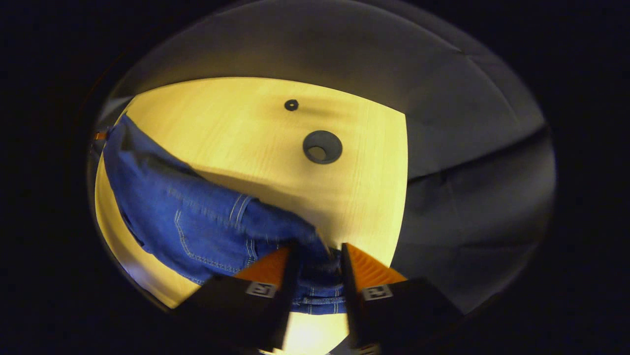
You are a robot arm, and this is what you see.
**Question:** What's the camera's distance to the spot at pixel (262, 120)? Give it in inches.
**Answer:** It's roughly 8.4 in from the lens.

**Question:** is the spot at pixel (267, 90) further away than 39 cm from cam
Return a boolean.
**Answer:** False

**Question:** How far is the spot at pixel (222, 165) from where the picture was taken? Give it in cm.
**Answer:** The camera is 18.9 cm from the spot at pixel (222, 165).

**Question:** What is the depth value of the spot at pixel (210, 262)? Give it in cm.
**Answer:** 13.5 cm.

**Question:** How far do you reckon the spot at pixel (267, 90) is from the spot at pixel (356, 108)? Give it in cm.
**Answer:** Just about 16.1 cm.

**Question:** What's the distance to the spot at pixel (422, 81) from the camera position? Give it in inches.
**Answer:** About 5.6 in.

